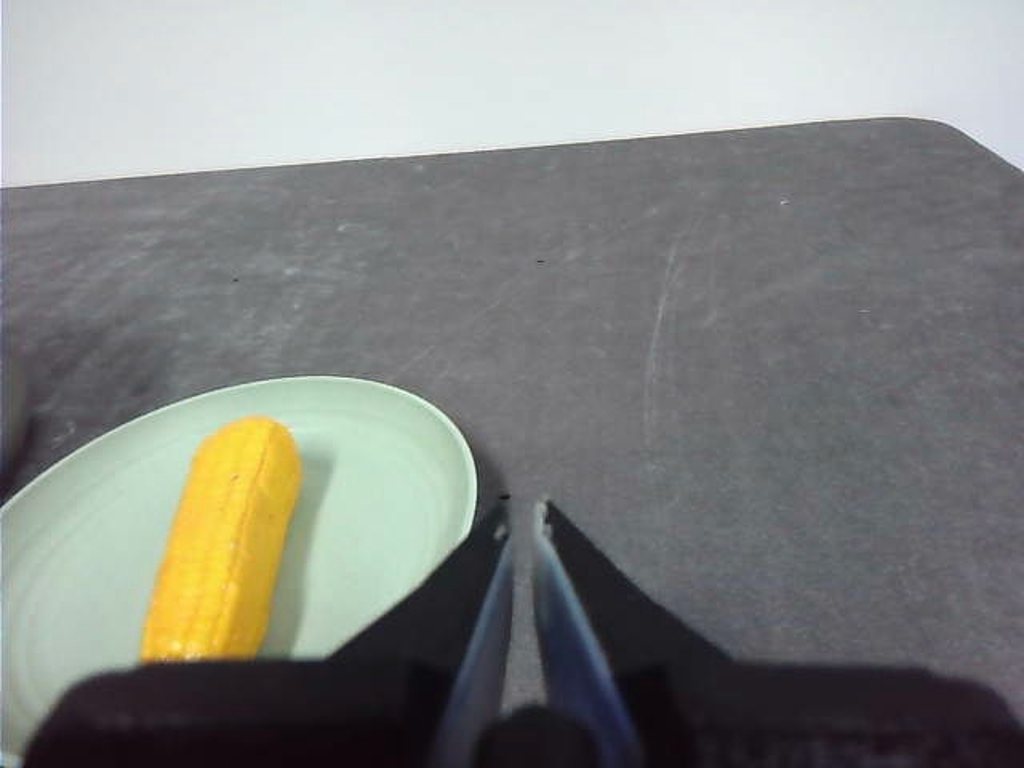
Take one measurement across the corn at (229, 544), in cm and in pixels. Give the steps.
True span ≈ 3.8 cm
Edges: (172, 530), (279, 557)
Span in pixels = sqrt((279 - 172)^2 + (557 - 530)^2) = 110 px
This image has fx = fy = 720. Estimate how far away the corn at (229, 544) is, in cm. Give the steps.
Depth = focal length * true span / span in pixels = 720 * 3.8 / 110 = 24.9 cm
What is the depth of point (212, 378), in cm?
42.1
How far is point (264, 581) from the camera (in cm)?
26.1
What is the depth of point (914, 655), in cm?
23.5
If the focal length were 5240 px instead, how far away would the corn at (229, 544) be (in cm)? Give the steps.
Depth = focal length * true span / span in pixels = 5240 * 3.8 / 110 = 181.0 cm
